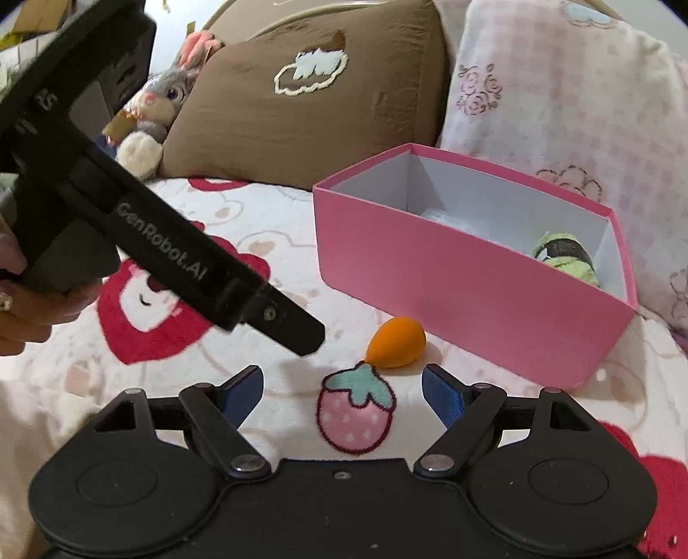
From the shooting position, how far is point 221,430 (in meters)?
0.067

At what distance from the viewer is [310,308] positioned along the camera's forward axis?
1.039 feet

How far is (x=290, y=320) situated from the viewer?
14.5 centimetres

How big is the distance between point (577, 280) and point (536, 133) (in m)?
0.240

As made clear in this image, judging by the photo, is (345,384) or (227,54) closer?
(345,384)

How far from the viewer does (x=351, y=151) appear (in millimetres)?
429

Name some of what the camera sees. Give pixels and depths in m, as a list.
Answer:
- brown pillow (301, 108): 0.439 m
- box (451, 275): 0.236 m
- pink checked pillow (559, 99): 0.259 m
- grey bunny plush (159, 103): 0.606 m

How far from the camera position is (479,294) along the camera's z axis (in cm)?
22.9

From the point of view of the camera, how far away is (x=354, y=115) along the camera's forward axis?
0.401 meters

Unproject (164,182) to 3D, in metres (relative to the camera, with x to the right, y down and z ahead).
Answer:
(-0.403, -0.263, 0.618)

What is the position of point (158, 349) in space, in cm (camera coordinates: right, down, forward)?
(-17.5, 4.9, 26.9)

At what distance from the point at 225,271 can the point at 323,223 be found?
0.642 ft

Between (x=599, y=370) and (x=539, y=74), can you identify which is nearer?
(x=599, y=370)

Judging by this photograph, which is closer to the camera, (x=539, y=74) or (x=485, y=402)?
(x=485, y=402)

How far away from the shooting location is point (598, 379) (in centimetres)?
22.3

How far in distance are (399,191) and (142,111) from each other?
0.683m

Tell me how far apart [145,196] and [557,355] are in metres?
0.272

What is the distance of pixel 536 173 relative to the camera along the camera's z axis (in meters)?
0.319
